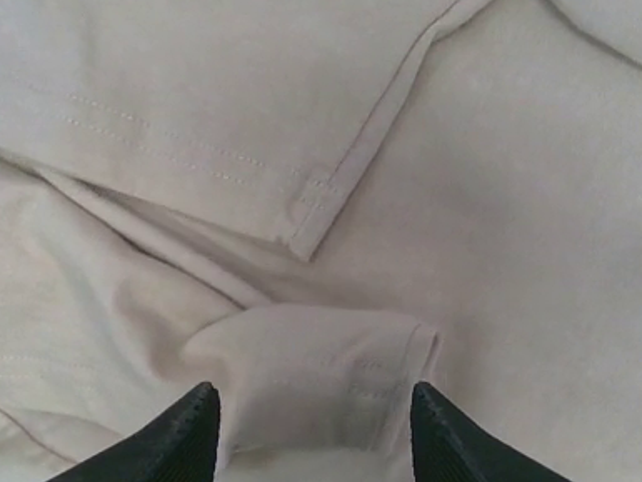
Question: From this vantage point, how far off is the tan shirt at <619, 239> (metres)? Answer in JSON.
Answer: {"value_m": 0.181}

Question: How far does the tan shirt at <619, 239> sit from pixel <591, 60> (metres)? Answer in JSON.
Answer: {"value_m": 0.048}

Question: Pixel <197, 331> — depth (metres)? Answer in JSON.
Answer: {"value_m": 0.206}

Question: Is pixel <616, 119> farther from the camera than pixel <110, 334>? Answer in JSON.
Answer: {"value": false}

